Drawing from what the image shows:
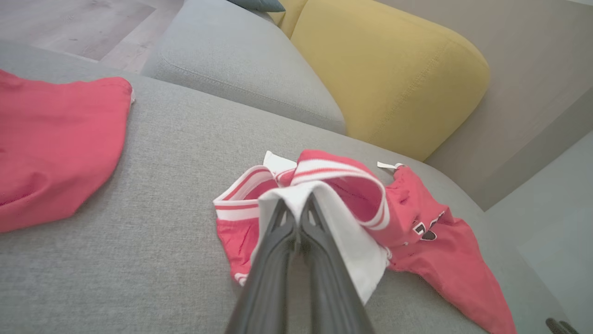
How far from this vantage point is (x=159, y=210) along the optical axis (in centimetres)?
18.1

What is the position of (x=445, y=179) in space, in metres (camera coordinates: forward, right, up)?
(0.624, 0.415, -0.006)

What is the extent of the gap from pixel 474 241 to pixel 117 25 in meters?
1.846

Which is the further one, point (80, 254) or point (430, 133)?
point (430, 133)

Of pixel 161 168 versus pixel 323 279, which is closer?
pixel 323 279

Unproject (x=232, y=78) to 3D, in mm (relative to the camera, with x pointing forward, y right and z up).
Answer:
(533, -151, 233)

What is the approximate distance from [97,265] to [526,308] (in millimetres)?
549

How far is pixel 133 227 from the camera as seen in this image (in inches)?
6.47

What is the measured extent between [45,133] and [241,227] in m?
0.178

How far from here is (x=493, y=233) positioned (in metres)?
0.472

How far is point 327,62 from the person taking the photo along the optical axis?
3.147 feet

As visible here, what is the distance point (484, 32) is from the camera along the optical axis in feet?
2.394

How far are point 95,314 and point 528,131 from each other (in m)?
0.913

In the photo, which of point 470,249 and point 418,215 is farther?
point 470,249

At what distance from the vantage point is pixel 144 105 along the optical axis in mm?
269

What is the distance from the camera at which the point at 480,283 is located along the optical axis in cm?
28.0

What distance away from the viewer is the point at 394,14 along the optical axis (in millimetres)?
731

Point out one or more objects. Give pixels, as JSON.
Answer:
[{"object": "garment", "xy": [416, 218]}]
